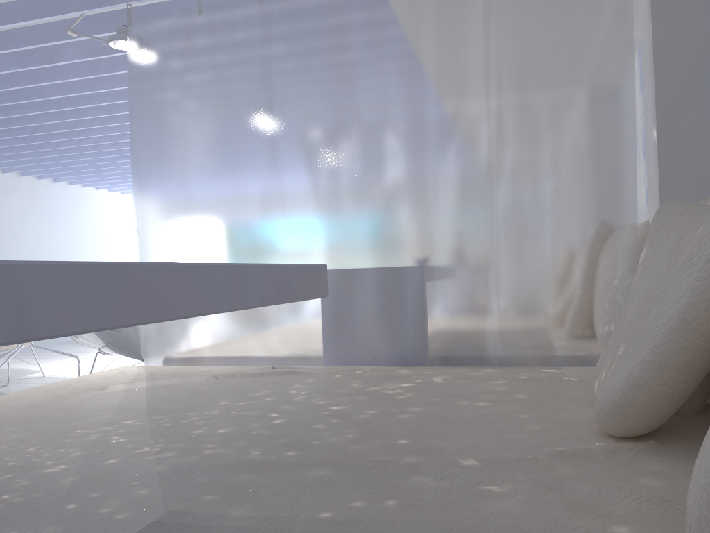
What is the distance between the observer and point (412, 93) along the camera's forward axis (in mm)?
2290

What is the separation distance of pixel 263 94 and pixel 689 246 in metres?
1.77

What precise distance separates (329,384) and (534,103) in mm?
1212

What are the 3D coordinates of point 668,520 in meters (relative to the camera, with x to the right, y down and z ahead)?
(0.39, 0.31, 0.76)

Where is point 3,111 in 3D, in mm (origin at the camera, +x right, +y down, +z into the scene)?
(-3563, -1569, 6227)

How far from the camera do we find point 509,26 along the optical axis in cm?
219

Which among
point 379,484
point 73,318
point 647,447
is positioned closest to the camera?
point 73,318

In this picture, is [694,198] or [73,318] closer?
[73,318]

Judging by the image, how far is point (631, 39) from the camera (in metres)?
2.08

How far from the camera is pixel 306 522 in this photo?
808 millimetres

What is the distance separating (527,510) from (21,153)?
9.08 m

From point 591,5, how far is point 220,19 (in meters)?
1.43

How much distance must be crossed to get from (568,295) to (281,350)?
1096 mm

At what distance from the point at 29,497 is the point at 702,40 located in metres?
2.19

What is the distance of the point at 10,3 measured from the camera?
13.2 feet

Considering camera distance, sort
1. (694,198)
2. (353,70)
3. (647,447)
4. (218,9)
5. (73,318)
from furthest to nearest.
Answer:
(218,9)
(353,70)
(694,198)
(647,447)
(73,318)

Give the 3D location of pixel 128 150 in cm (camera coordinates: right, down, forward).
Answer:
(-304, -155, 826)

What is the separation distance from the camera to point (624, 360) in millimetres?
1111

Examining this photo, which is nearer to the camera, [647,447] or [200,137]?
[647,447]

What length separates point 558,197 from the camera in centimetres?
215

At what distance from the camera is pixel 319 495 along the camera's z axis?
908 mm

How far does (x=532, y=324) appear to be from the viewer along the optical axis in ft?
7.16

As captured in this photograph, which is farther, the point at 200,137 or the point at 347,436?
the point at 200,137
